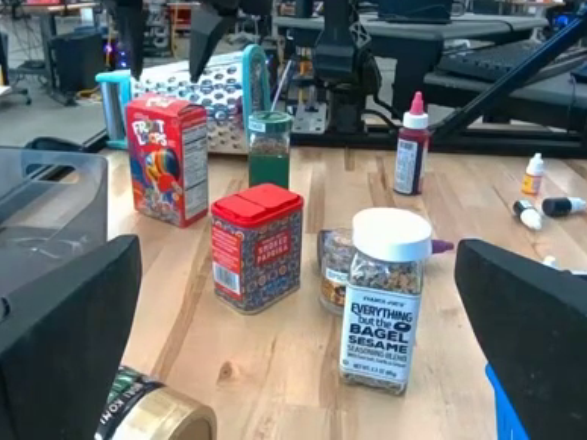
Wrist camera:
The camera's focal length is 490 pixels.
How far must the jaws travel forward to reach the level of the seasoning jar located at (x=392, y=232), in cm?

Approximately 17.3 cm.

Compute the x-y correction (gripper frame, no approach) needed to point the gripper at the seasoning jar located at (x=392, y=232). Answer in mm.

It's 72 mm to the right and 82 mm down in the gripper's frame.

